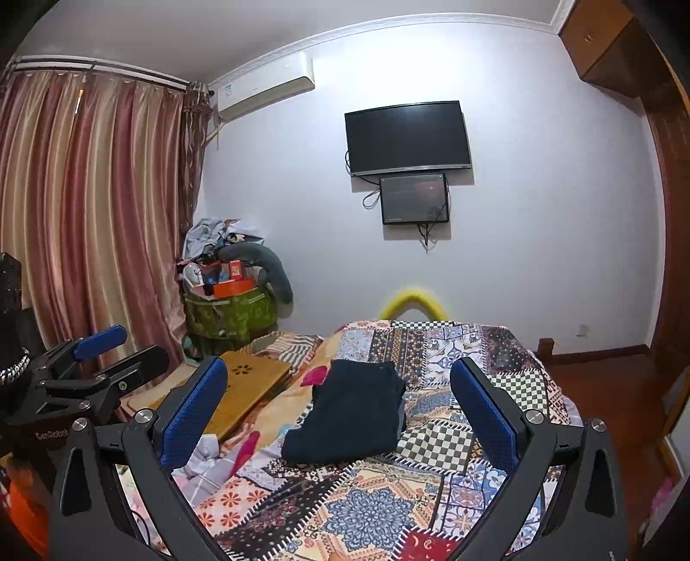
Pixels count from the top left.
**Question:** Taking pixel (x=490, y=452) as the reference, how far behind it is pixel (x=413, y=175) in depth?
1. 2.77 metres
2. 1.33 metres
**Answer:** 2. 1.33 metres

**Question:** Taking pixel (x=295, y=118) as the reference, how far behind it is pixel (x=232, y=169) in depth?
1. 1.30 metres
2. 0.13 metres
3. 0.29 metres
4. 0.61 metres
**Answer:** 3. 0.29 metres

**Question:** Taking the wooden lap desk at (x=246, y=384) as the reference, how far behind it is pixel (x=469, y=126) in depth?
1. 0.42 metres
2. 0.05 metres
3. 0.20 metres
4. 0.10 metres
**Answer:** 1. 0.42 metres

